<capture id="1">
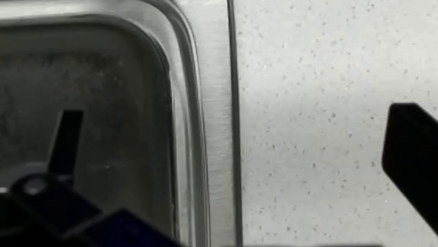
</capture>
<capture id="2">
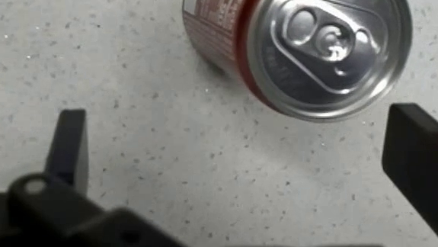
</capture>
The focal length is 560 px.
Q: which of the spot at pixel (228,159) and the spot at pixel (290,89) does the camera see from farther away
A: spot at pixel (228,159)
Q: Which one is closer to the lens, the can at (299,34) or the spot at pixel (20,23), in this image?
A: can at (299,34)
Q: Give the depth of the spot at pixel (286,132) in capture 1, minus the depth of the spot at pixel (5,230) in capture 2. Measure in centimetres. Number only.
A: 33.4
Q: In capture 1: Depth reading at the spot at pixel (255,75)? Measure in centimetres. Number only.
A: 42.2
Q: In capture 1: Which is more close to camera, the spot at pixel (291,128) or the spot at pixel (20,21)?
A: spot at pixel (20,21)
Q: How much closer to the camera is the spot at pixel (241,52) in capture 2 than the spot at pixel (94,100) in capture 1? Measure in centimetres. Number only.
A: 34.2
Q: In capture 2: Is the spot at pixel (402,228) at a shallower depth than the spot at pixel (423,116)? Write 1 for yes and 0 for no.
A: 0
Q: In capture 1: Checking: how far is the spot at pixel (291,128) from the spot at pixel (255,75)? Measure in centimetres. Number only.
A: 5.1
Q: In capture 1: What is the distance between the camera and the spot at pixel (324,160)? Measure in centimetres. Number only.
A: 45.4
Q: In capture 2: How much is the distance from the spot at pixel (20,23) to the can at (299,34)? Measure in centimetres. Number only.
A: 14.0
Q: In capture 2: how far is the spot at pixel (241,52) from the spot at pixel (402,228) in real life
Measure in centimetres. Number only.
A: 20.2
